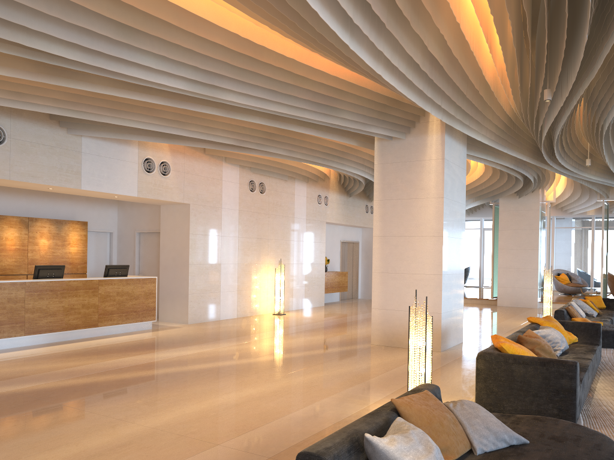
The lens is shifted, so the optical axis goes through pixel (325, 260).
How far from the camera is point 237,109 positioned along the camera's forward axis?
7.72 meters

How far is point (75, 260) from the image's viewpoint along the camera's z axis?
1157 cm

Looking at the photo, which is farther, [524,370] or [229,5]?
[229,5]

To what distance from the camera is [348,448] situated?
103 inches

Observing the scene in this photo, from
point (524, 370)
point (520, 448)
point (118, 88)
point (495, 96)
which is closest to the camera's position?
point (520, 448)

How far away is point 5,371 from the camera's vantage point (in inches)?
262

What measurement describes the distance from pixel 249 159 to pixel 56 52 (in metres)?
7.27

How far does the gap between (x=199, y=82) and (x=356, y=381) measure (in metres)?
4.15

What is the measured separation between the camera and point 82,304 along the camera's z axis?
30.4ft

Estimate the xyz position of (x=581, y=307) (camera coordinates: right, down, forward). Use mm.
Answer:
(5600, 1025, 11609)

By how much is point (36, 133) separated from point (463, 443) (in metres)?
8.22

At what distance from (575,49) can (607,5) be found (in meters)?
1.02

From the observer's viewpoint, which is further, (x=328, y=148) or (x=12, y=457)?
(x=328, y=148)

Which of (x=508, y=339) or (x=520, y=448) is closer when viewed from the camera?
(x=520, y=448)

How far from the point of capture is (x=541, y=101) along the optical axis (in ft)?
26.6

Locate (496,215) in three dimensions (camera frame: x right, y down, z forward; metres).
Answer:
(5.79, -1.54, 18.02)

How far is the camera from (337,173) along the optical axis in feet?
50.9

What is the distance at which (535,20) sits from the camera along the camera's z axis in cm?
774

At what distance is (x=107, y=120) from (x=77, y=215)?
4627 millimetres

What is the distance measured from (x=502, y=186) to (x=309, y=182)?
19.2 feet

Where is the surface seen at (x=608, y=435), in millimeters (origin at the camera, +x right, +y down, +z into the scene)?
(2420, 1500, 4550)

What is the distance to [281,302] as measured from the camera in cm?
1361

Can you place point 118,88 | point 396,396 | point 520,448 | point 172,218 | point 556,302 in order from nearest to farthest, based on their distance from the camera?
1. point 520,448
2. point 396,396
3. point 118,88
4. point 172,218
5. point 556,302
